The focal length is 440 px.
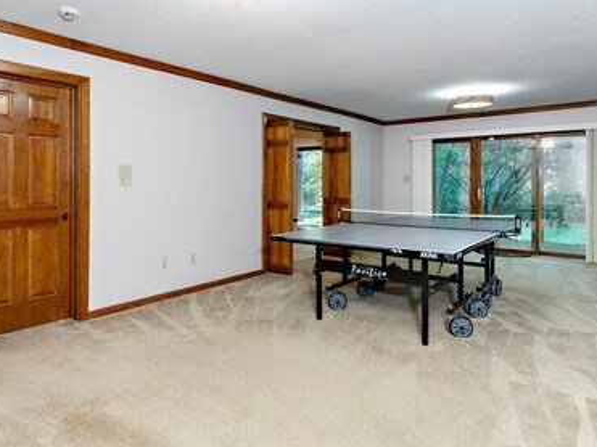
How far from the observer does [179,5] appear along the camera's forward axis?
115 inches

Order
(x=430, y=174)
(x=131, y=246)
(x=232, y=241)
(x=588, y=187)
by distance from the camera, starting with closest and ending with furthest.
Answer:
(x=131, y=246), (x=232, y=241), (x=588, y=187), (x=430, y=174)

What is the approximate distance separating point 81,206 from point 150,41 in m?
1.55

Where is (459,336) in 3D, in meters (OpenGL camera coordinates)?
(1.23, -0.87, -3.54)

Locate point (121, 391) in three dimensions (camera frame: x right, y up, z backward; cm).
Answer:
(-103, -97, -255)

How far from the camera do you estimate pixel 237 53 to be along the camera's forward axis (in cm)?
406

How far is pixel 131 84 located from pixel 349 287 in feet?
10.7

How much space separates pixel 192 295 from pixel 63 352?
5.61 ft

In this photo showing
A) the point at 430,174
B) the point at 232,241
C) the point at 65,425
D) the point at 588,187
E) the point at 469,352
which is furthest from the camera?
the point at 430,174

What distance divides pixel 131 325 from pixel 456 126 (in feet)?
20.8

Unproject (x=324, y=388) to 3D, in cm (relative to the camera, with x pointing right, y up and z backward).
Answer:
(14, -96, -266)

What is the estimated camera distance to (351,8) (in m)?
3.06

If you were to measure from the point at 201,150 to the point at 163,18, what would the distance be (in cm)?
182

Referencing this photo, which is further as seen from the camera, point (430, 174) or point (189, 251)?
point (430, 174)

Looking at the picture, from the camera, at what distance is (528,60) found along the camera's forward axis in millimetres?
4455

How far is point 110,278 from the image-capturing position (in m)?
3.96

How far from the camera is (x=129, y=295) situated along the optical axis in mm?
4142

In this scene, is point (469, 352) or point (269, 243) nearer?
point (469, 352)

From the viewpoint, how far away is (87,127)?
369cm

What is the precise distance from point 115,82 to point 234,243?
7.51 feet

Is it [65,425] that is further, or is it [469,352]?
[469,352]

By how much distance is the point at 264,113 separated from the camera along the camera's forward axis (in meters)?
5.69

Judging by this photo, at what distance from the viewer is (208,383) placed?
106 inches
